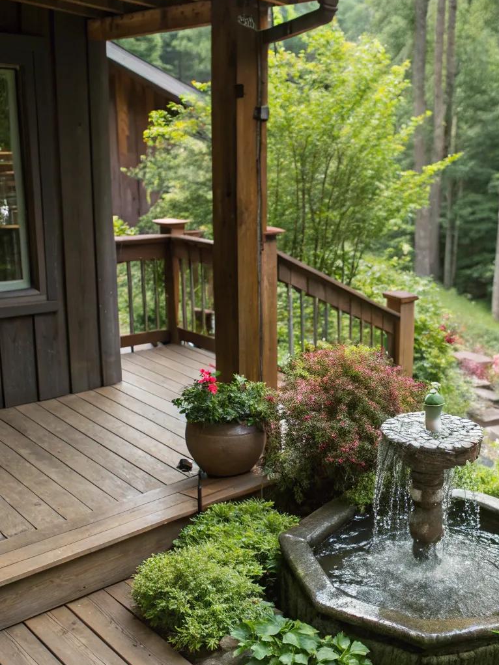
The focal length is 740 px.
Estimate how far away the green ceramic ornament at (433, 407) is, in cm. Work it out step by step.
Edge pixels: (437, 382), (430, 432)
Real span ≈ 22.3 cm
Apparent span = √((437 - 430)² + (432 - 382)²) = 50 px
Distance = focal length · real span / apparent span = 740 · 22.3 / 50 = 330.0 cm
